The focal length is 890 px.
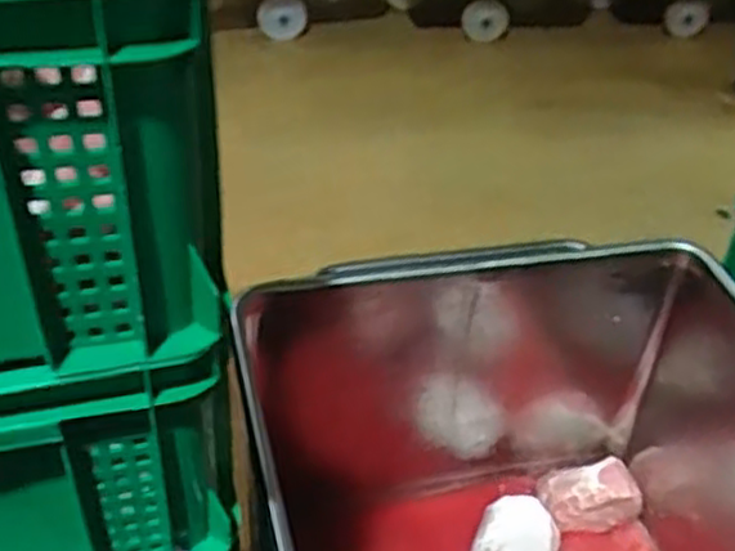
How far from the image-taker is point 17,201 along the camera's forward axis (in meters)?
0.49

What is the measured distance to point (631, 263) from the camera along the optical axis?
4.193 ft

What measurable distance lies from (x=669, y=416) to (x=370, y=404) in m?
0.51

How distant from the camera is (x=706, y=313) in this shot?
1293 millimetres

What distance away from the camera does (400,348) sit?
4.234 feet

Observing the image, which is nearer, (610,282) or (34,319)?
(34,319)

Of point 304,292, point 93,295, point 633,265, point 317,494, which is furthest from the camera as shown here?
point 317,494

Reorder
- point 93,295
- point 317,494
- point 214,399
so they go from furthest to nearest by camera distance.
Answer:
point 317,494 > point 214,399 > point 93,295

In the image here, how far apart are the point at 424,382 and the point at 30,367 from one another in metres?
0.85

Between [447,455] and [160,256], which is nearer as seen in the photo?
[160,256]

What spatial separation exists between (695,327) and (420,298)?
430 millimetres

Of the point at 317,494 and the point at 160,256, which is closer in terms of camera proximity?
the point at 160,256

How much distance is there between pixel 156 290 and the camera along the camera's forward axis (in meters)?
0.61

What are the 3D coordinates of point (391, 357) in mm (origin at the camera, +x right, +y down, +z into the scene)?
(36, 119, 1300)

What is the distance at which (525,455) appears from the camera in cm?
155.4

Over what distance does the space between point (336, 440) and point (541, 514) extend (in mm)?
358

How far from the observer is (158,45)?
1.485 ft

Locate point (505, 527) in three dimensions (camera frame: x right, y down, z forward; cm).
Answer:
(21.8, 39.8, 140.7)

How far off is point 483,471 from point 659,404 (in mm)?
313

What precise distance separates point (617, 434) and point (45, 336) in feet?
3.82

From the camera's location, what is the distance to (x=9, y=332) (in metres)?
0.55

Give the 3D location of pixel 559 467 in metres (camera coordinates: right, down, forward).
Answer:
(0.337, 0.338, 1.559)

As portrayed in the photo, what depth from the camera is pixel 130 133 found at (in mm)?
489
